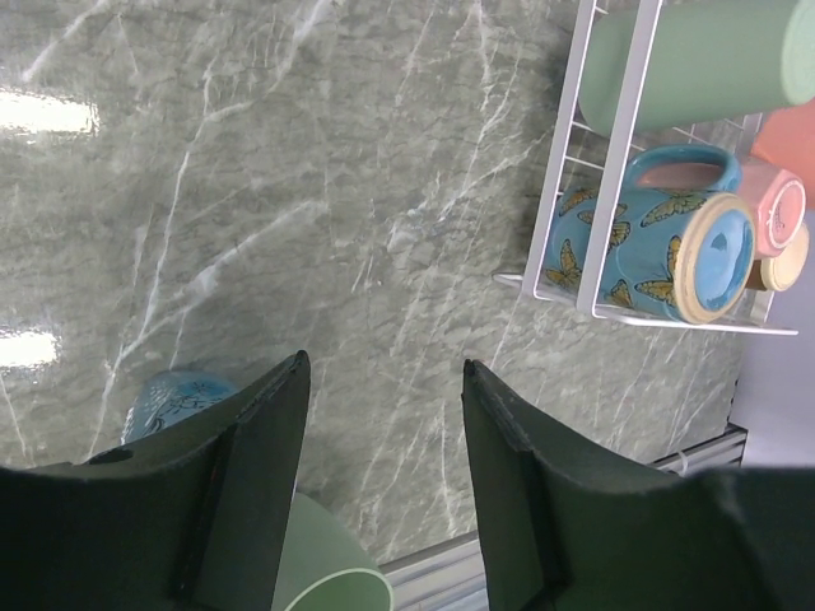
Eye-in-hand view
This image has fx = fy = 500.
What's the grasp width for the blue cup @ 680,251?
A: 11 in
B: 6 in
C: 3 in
C
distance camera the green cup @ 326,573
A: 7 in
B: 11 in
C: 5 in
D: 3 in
B
